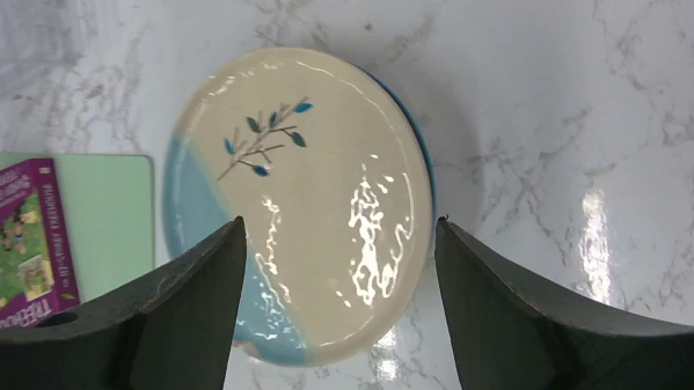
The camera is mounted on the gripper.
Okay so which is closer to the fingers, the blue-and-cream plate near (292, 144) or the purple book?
The blue-and-cream plate.
